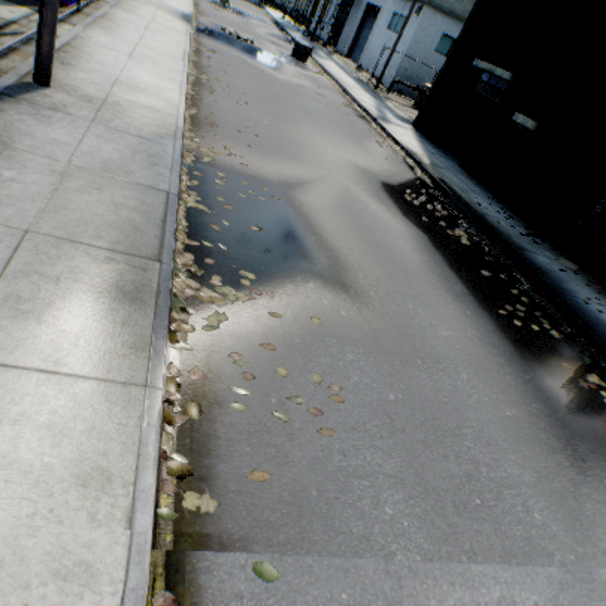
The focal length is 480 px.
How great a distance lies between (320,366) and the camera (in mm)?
5208

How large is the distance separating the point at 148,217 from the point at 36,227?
4.54 feet

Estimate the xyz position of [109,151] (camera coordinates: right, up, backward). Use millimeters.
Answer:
(-2894, 2262, -6983)

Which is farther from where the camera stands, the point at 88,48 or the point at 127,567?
the point at 88,48

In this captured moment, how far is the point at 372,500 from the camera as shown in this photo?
4.03m

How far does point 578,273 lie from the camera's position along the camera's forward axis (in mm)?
11870

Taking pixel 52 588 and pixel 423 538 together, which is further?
pixel 423 538

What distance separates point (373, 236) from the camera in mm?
9042

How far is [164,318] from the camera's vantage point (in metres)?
4.49

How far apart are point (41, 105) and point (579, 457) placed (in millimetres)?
9043

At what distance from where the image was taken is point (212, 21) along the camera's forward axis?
2597 cm

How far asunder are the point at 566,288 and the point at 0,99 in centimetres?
1108

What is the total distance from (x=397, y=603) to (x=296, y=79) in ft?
68.9

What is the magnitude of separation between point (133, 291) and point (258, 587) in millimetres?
2841

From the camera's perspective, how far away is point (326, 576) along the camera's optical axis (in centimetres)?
333

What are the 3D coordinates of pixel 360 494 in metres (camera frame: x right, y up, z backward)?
(0.47, -1.60, -4.03)

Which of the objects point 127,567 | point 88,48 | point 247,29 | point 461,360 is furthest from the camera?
point 247,29

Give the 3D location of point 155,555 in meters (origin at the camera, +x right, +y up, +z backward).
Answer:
(-0.93, -1.59, -2.98)

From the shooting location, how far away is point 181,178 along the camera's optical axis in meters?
7.59

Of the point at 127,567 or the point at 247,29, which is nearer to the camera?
the point at 127,567

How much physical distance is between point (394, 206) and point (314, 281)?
521 centimetres

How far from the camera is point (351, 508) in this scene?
3883mm

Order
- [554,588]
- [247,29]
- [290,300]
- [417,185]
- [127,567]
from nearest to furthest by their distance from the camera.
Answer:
[127,567] < [554,588] < [290,300] < [417,185] < [247,29]
